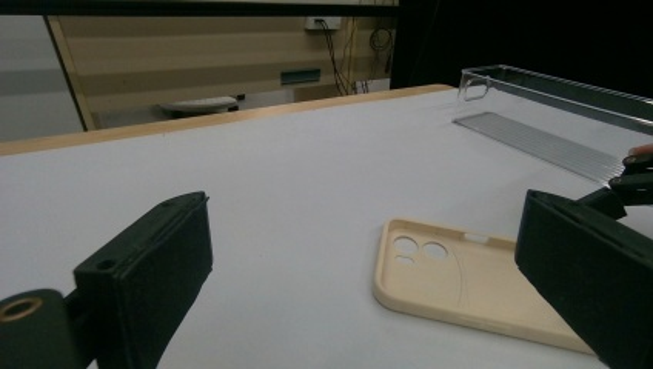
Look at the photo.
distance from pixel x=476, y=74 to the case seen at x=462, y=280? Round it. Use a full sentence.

Pixel x=476, y=74 and the case seen at x=462, y=280 sit about 13 inches from each other.

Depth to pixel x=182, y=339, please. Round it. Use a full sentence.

From where the picture was taken, pixel x=182, y=339 is about 7 inches away.

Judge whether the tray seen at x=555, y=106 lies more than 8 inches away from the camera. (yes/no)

yes

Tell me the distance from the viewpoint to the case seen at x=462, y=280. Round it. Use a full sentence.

The picture puts the case seen at x=462, y=280 at a depth of 9 inches.

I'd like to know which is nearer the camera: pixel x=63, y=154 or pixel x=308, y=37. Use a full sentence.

Of pixel x=308, y=37 and pixel x=63, y=154, the one nearer the lens is pixel x=63, y=154.

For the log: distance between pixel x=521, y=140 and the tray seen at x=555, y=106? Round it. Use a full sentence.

The distance of pixel x=521, y=140 from the tray seen at x=555, y=106 is about 2 inches.

